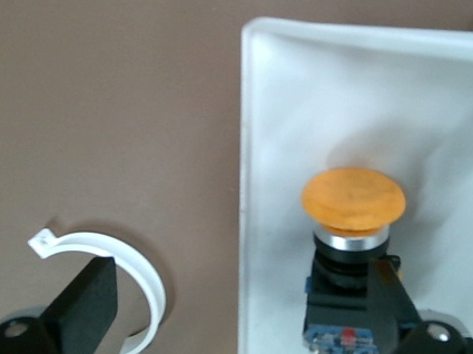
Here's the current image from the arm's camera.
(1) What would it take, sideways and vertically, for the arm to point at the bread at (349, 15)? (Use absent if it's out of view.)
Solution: absent
